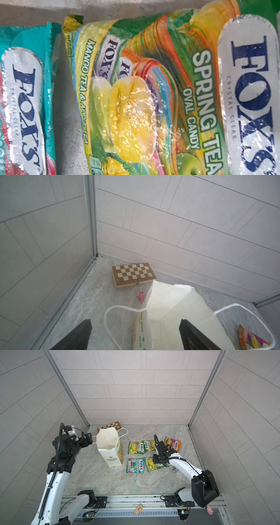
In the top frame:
1. Calculate the distance from the green packet at (x=202, y=112) to point (x=236, y=93).
2.2cm.
2. Point (x=27, y=87) vs point (x=236, y=93): how much deeper into the scene is the first?
4.5cm.
3. What's the length of the vector from point (x=73, y=29) to point (x=114, y=93)?
5.1cm.
4. Depth estimate for the green packet at (x=202, y=112), please.
13.8cm.
5. Of the two, point (x=114, y=93) and point (x=63, y=45), which one is farther back?
Point (x=63, y=45).
6. Tell me how far into the scene point (x=203, y=43) sits, measured from the camera.
12.9cm.
7. What distance is point (x=73, y=29) from the camera at?
16.3cm.
